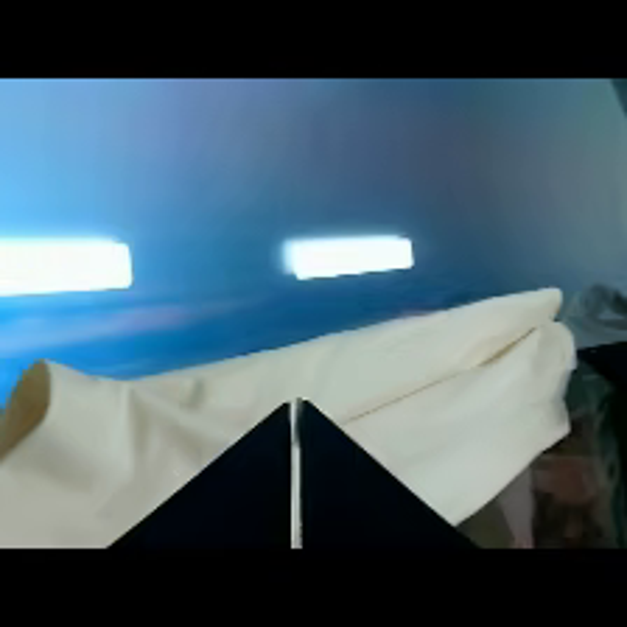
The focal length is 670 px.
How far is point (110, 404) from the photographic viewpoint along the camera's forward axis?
1.077 feet

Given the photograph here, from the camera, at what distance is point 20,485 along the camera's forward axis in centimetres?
30.0

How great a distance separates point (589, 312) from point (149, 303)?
65.4cm

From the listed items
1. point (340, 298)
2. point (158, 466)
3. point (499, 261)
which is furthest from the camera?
point (499, 261)

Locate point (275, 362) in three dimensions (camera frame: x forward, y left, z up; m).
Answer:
(0.414, 0.010, -0.023)

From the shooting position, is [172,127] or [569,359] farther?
[569,359]

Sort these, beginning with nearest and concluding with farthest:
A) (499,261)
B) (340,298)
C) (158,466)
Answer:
(158,466) < (340,298) < (499,261)

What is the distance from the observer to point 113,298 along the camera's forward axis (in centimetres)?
34.1

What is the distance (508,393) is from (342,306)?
9.27 inches

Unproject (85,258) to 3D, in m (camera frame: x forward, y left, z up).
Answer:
(0.333, 0.102, 0.032)

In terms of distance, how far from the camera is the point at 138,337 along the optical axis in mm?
351

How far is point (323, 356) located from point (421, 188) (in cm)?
20.1

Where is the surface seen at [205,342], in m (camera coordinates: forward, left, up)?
(0.384, 0.049, -0.011)

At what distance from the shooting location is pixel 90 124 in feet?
1.118

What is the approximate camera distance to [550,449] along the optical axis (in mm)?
742

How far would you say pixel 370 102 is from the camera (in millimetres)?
519

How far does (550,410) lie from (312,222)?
14.94 inches

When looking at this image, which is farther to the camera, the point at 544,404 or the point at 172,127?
the point at 544,404

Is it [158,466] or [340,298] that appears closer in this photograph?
[158,466]

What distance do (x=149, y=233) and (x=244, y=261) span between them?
0.229 feet

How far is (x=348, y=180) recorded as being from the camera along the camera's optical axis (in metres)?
0.493

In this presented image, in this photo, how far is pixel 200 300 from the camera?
38.3cm

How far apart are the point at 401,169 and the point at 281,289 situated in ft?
0.589
